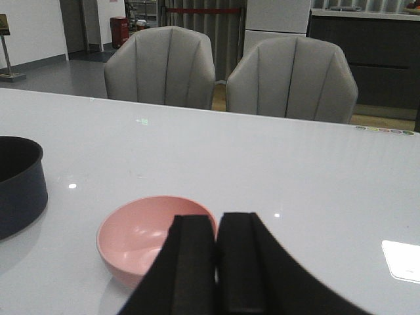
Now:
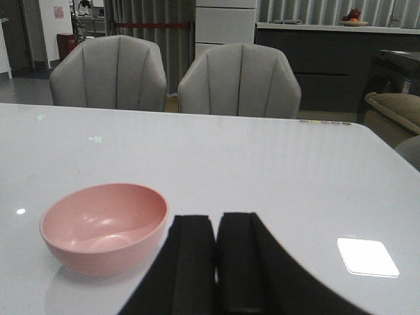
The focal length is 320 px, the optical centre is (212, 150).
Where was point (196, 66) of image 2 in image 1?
[246, 60]
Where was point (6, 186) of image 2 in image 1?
[65, 184]
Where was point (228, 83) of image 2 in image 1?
[278, 79]
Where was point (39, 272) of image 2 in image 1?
[93, 280]
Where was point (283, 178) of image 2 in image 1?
[335, 196]
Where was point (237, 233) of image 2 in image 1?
on the gripper
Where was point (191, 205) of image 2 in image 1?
hidden
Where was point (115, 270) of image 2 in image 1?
hidden
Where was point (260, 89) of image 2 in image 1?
[313, 86]
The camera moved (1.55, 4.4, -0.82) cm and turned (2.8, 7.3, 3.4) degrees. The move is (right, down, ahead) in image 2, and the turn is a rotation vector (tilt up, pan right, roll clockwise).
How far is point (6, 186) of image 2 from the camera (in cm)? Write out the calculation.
Match in image 1: (65, 184)
Lens distortion: small
Corrected for the turn = (65, 184) rotated by (-2.8, -7.3, -3.4) degrees = (14, 214)
Parallax in y = 214 − 186 = 28 px
Pixels from centre = 214 − 150 = 64 px
Depth = (focal length × move down − pixels from centre × move ahead) ÷ parallax = (320 × 4.4 − 64 × (-0.82)) ÷ 28 = (1408 − (-52.48)) ÷ 28 = 1460.48 ÷ 28 = 52.2 cm
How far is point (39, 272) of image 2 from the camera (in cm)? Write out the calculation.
Match in image 1: (93, 280)
Lens distortion: small
Corrected for the turn = (93, 280) rotated by (-2.8, -7.3, -3.4) degrees = (50, 316)
Parallax in y = 316 − 272 = 44 px
Pixels from centre = 316 − 150 = 166 px
Depth = (focal length × move down − pixels from centre × move ahead) ÷ parallax = (320 × 4.4 − 166 × (-0.82)) ÷ 44 = (1408 − (-136.12)) ÷ 44 = 1544.12 ÷ 44 = 35.1 cm
